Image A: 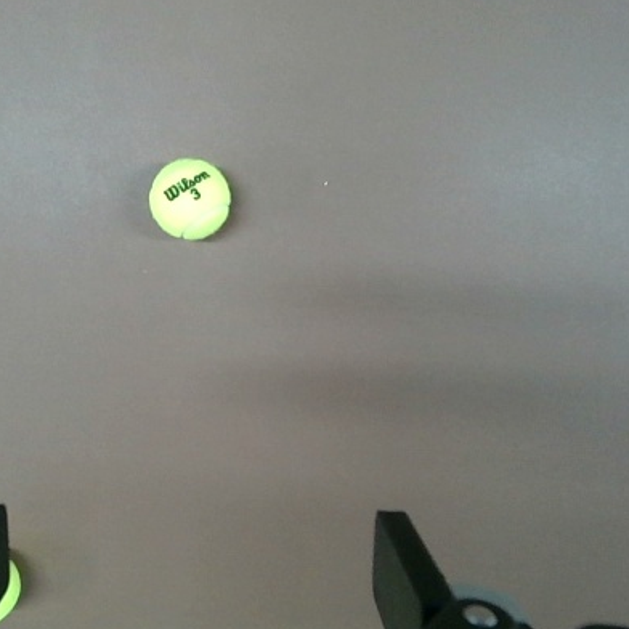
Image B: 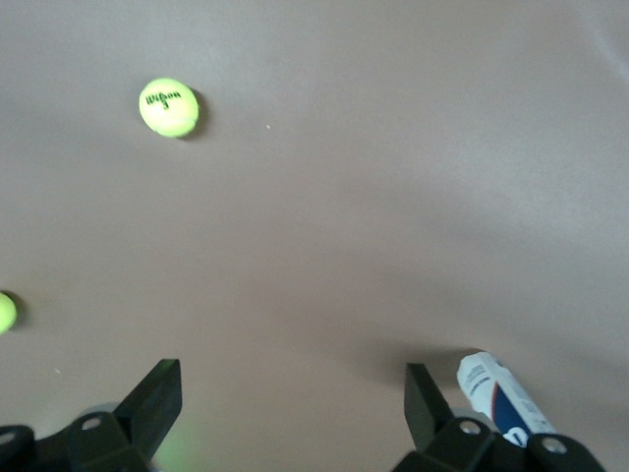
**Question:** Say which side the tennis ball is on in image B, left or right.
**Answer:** left

